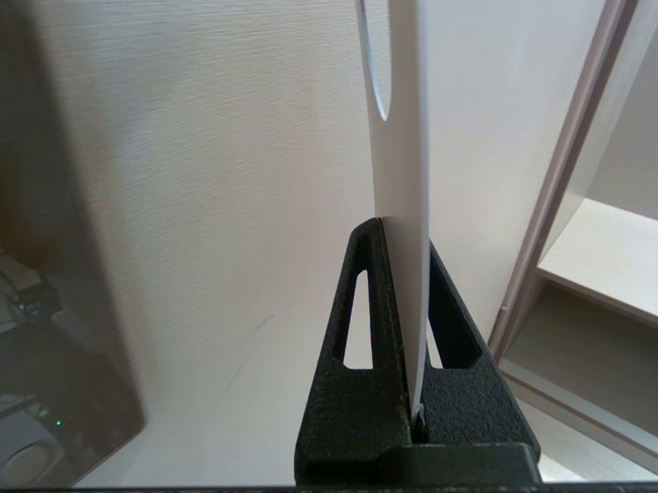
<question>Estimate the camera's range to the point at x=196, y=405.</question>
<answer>0.238 m.</answer>
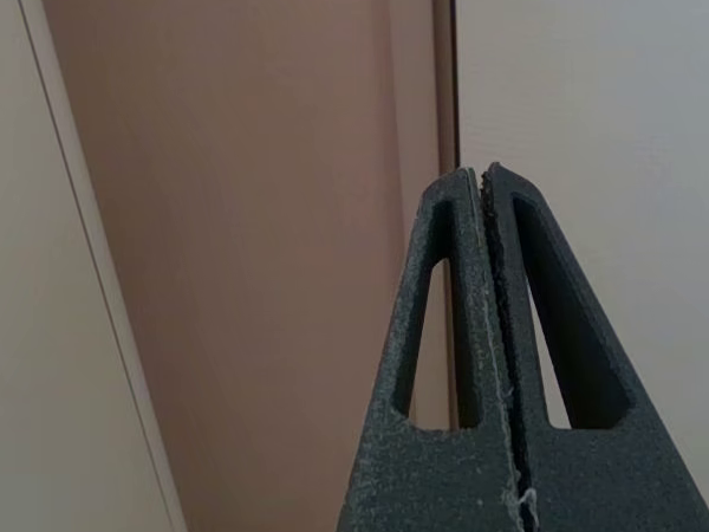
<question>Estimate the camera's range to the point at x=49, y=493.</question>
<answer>0.512 m.</answer>
